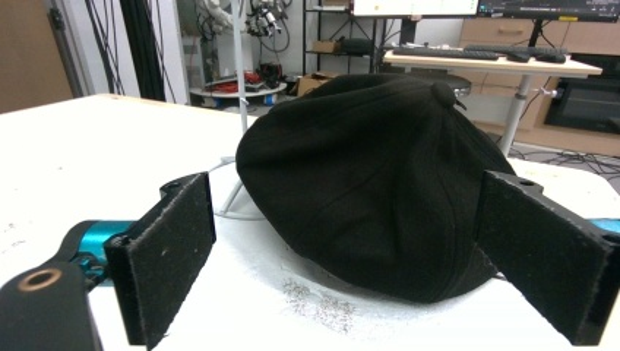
Which of pixel (284, 196) or pixel (78, 218) is the shorter distance from the camera? Return JSON.
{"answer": "pixel (284, 196)"}
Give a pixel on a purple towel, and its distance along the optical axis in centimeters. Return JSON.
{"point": null, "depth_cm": null}
Give the pixel coordinates of the black cap. Return JSON.
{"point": [373, 182]}
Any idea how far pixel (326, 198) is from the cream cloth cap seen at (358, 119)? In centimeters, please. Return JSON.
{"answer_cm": null}
Does pixel (107, 113) lie beyond 100 cm of the camera? Return JSON.
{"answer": false}
